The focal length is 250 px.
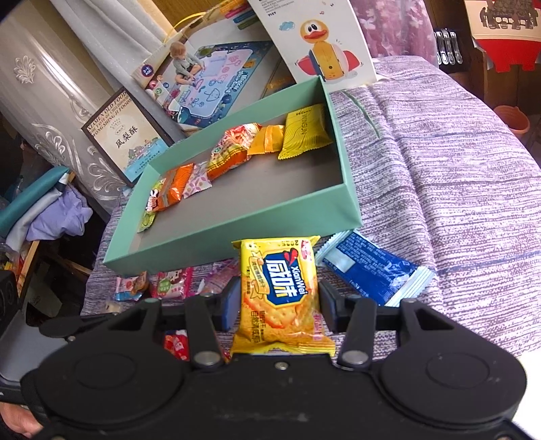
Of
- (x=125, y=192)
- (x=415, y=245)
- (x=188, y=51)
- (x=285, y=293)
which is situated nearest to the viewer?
(x=285, y=293)

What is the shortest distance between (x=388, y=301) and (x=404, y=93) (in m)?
0.309

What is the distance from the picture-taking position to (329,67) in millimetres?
347

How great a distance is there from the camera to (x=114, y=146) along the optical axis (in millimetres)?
519

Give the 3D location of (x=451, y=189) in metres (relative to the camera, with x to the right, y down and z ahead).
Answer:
(0.164, -0.032, 0.199)

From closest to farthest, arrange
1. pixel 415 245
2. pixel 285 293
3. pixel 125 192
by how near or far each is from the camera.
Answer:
pixel 285 293, pixel 415 245, pixel 125 192

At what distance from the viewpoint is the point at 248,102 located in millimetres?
487

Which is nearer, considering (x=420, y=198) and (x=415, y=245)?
(x=415, y=245)

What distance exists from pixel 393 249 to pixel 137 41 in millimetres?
611

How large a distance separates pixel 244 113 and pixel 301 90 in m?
0.099

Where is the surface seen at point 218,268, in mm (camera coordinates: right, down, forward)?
(-67, 50, 266)

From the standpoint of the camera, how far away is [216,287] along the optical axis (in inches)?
9.07

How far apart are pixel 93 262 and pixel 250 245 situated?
46.36 inches

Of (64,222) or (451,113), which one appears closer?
(451,113)

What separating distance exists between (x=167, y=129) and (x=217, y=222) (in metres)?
0.400

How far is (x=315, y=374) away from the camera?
0.051 meters

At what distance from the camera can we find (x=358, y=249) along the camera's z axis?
0.200 meters

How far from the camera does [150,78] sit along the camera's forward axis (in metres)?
0.423

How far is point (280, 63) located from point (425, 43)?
33.0cm

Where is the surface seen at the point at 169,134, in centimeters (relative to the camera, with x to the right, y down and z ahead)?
(-28.9, -23.0, 58.3)

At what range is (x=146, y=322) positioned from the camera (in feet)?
0.234

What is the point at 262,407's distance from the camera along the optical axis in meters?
0.041

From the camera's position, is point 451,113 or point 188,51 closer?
point 451,113
